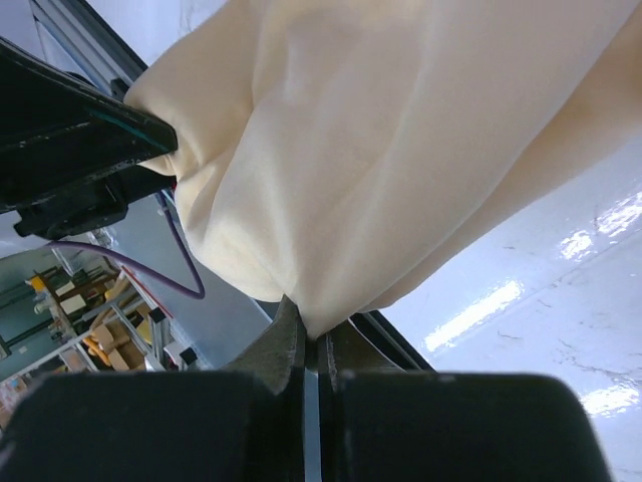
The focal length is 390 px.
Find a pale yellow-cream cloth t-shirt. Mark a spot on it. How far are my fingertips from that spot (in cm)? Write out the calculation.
Where the fingertips would meet: pixel (314, 297), depth ≈ 14.9 cm
Pale yellow-cream cloth t-shirt: pixel (359, 136), depth ≈ 14.1 cm
Ahead = object depth - fingertip depth = 14.1 - 14.9 = -0.8 cm
Right of the fingertips ≈ 1.6 cm
Down from the fingertips ≈ -5.9 cm
Distance = √(ahead² + right² + down²) = √((-0.8)² + 1.6² + (-5.9)²) = 6.2 cm
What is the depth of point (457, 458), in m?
0.030
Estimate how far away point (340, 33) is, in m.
0.166
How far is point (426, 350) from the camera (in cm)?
29.0
